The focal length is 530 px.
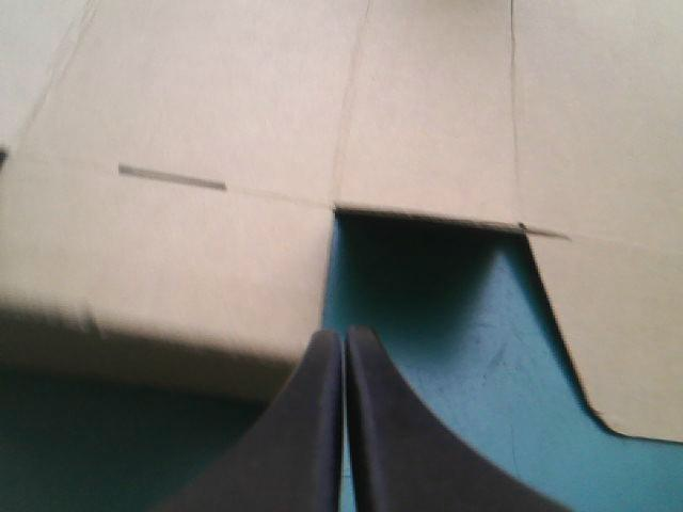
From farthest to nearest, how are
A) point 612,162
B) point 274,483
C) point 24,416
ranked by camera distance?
point 612,162, point 24,416, point 274,483

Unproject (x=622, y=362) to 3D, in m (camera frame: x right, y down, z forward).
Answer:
(0.141, 0.066, 0.264)

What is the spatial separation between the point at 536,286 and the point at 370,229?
93 mm

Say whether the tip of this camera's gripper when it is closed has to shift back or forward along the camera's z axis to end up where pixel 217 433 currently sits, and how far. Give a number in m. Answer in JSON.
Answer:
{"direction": "forward", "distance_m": 0.108}

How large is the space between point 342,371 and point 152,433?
0.161 meters

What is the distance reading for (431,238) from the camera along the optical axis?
0.290 metres

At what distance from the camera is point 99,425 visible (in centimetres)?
22.5

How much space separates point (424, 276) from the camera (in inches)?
10.92

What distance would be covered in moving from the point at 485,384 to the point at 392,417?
0.616 feet

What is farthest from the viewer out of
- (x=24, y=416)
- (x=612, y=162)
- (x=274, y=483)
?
(x=612, y=162)

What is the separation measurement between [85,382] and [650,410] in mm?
260

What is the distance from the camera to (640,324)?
10.86 inches

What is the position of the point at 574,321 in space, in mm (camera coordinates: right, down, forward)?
(121, 47, 272)

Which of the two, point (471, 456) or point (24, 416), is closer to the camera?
point (471, 456)

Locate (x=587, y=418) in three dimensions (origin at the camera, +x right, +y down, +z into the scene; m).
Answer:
(0.117, 0.088, 0.249)

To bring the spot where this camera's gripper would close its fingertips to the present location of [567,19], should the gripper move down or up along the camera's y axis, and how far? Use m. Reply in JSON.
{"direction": "up", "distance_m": 0.189}

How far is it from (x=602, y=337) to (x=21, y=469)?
0.885ft

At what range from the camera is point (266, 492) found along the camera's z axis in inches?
2.44

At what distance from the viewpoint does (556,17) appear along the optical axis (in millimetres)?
398

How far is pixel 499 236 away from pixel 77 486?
0.234m

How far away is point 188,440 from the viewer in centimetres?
22.6

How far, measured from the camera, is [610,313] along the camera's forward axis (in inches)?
10.92

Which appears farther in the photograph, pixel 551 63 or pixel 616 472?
pixel 551 63

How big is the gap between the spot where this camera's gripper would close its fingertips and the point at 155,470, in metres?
0.141

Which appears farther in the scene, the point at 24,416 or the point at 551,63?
the point at 551,63

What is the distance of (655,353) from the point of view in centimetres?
26.9

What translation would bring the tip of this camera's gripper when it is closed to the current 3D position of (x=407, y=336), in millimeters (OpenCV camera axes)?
(33, 21, 139)
